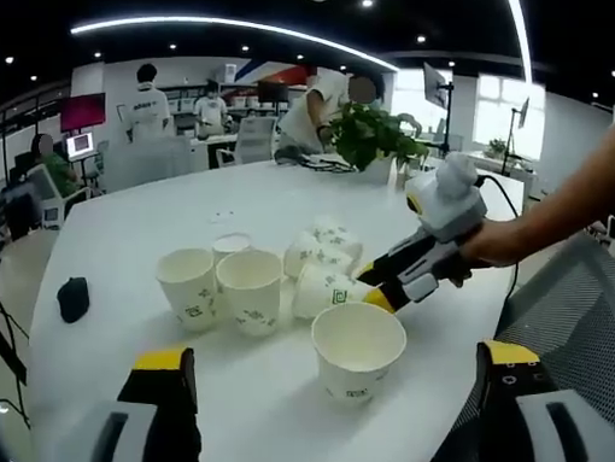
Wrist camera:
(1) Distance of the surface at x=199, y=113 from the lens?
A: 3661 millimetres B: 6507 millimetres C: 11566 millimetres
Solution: A
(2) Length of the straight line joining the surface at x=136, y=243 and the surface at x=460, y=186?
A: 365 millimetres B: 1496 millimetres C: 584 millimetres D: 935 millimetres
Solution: C
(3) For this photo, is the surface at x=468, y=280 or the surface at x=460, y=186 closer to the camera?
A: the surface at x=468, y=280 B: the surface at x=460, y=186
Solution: B
